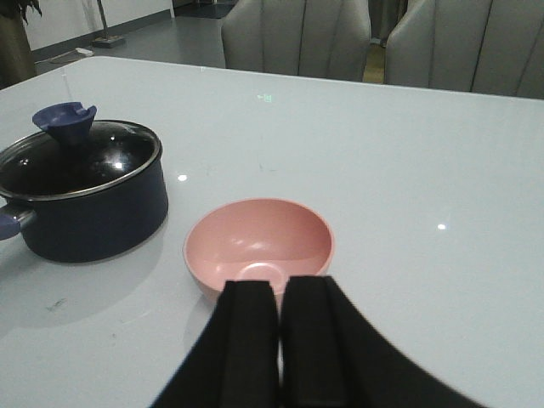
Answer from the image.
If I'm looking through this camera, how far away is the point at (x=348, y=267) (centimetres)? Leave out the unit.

42.8

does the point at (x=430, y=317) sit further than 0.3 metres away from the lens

yes

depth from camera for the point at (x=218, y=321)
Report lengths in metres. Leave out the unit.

0.091

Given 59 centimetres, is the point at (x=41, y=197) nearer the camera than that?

yes

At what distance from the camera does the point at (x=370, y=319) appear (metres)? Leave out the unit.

0.373

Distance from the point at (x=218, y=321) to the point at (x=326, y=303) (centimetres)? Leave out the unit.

2.5

